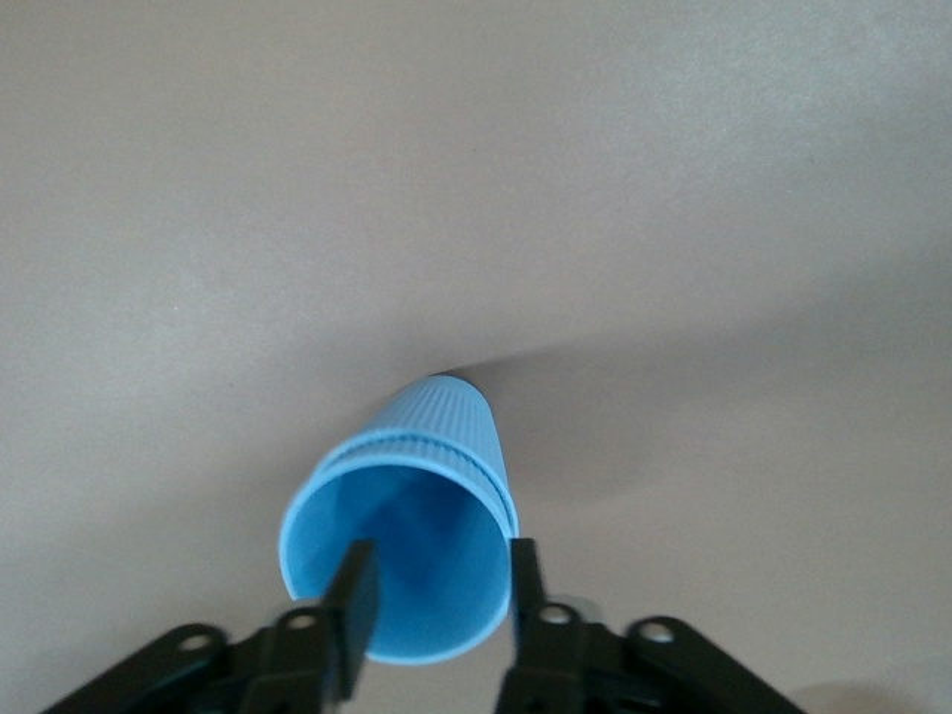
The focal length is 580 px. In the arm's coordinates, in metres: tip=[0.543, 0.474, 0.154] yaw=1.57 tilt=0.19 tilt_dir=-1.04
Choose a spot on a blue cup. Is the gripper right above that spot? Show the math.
Blue cup: pixel (418, 484)
Going straight down, the gripper lands at: (502, 412)
Gap right in the picture ≈ -0.036 m
Gap up in the picture ≈ -0.025 m
Picture right, in the arm's axes = (cos(yaw), sin(yaw)) = (cos(1.57), sin(1.57)) = (0.001, 1.000)
Picture up, in the arm's axes = (-sin(yaw), cos(yaw)) = (-1.000, 0.001)
Move = gap right · picture right + gap up · picture up = -0.036 · (0.001, 1.000) + (-0.025) · (-1.000, 0.001) = (0.025, -0.036) m
Target = tip + move = (0.543, 0.474) + (0.025, -0.036) = (0.568, 0.438) m
Distance to move = √(0.025² + (-0.036)²) = 0.044 m
Lined up (within 0.02 m)? 0.044 ≥ 0.02, so no
